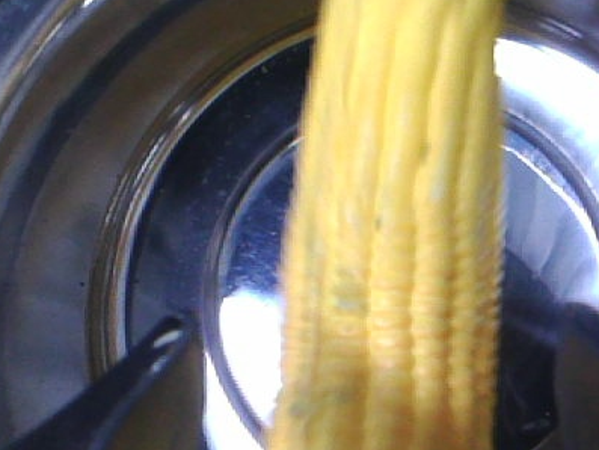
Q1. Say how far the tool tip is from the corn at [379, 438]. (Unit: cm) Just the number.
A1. 1.9

